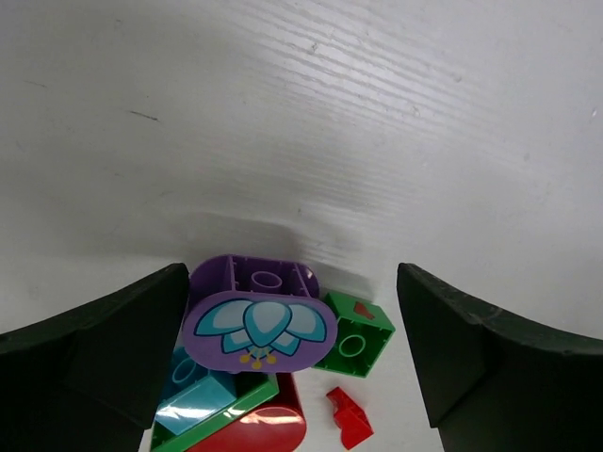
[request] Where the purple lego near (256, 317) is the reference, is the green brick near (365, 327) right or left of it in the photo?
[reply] right
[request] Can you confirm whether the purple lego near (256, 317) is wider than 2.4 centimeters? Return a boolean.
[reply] True
